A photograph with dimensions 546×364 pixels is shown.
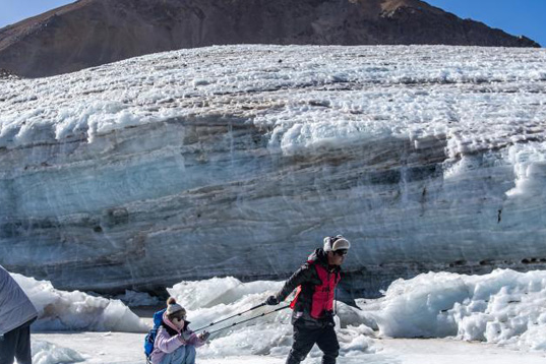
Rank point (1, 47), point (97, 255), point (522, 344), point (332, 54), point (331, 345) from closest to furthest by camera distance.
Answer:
point (331, 345) → point (522, 344) → point (97, 255) → point (332, 54) → point (1, 47)

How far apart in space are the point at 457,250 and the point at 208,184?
13.6 ft

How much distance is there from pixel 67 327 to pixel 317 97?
5954 millimetres

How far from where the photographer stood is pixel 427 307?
7710mm

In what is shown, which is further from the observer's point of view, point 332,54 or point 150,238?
point 332,54

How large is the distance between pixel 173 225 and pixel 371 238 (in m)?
3.45

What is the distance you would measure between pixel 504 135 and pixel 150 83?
741cm

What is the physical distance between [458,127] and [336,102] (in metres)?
2.43

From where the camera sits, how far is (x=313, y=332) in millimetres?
4777

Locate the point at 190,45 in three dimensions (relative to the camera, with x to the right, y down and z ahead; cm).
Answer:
(-811, -1343, 6550)

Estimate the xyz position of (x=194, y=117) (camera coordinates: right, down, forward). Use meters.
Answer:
(-1.35, -1.11, 11.38)

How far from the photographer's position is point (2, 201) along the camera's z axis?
41.0ft

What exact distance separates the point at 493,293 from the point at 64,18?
6211 centimetres

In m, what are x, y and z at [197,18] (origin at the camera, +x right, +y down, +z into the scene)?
(-7.79, -16.84, 68.93)

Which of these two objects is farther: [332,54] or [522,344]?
[332,54]

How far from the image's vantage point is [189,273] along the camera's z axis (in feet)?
37.6

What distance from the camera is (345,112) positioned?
1121cm

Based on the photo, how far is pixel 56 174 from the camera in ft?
39.5

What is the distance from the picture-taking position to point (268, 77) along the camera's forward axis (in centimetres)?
1350

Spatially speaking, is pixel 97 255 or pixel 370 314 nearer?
pixel 370 314

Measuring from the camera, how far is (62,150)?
12052mm

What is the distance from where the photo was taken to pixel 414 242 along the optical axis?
9.77 m

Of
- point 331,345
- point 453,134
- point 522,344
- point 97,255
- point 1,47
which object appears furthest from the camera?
point 1,47
